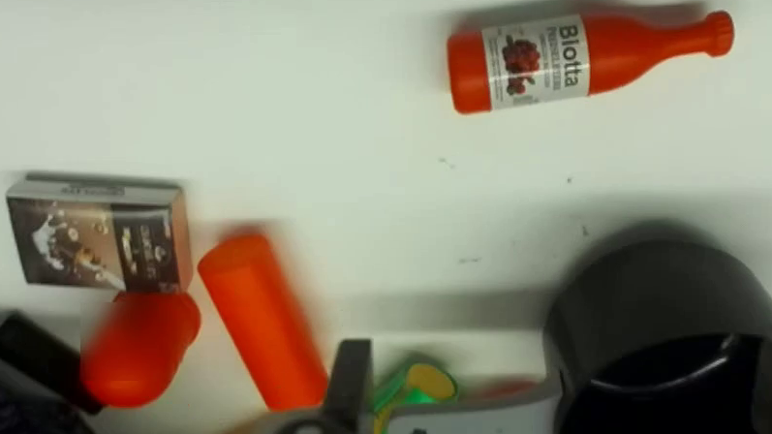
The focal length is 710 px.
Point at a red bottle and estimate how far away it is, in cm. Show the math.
Position in the image: (572, 55)
Edges: (449, 74), (733, 33)
Size in the image = √((733 − 449)² + (74 − 33)²) = 287 px
Real size ≈ 10.9 cm
Depth = focal length × real size / size in the image = 710 × 10.9 / 287 = 27.0 cm
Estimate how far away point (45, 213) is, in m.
0.316
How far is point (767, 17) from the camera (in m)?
0.287
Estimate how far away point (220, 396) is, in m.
0.391
